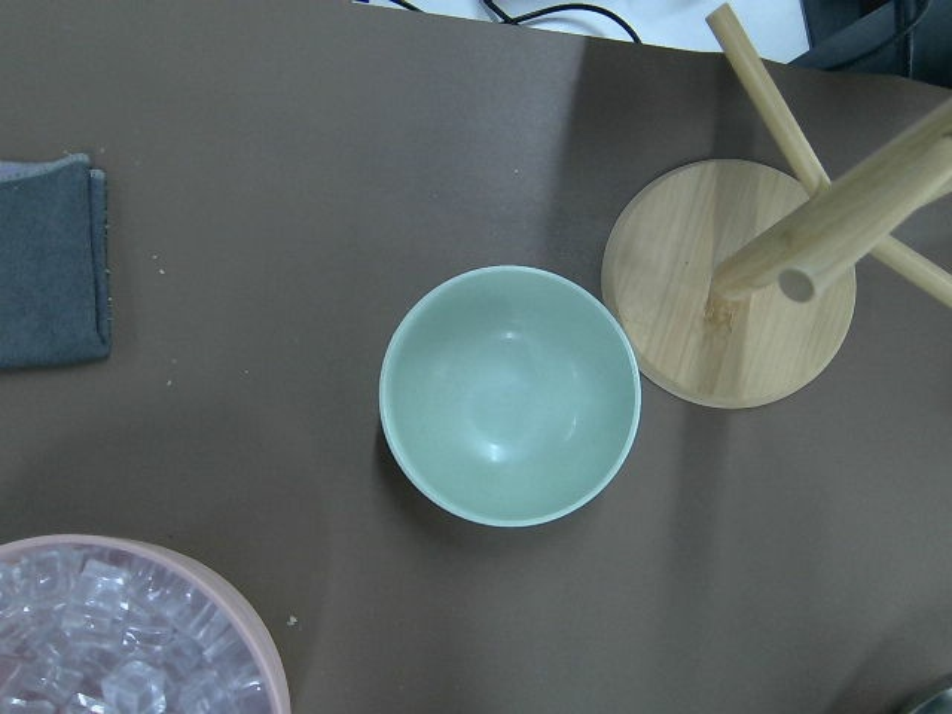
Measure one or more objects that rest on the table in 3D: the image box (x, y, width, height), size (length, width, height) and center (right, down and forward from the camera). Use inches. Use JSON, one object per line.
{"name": "light green bowl", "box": [379, 266, 262, 261], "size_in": [5.2, 5.1, 2.1], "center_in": [0.7, 0.9, 15.1]}

